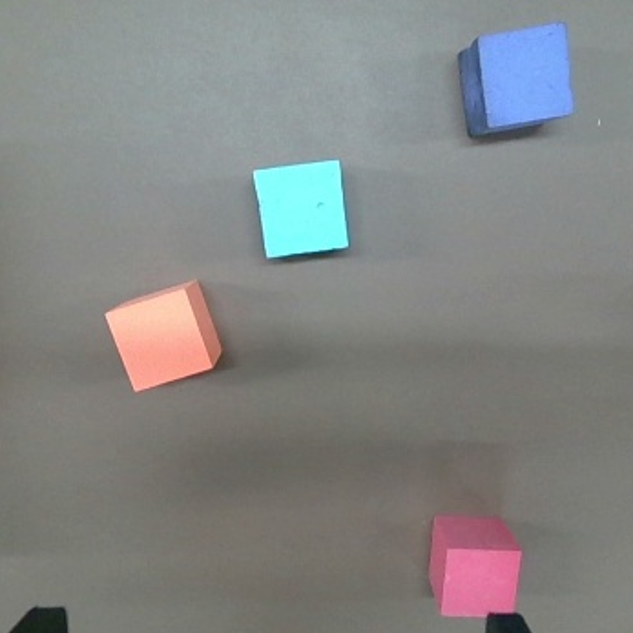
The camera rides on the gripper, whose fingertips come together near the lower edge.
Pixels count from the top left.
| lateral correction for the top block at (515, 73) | Right. |
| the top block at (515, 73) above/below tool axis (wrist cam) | Up by 223 millimeters. |
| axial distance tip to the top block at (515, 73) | 319 millimeters. |
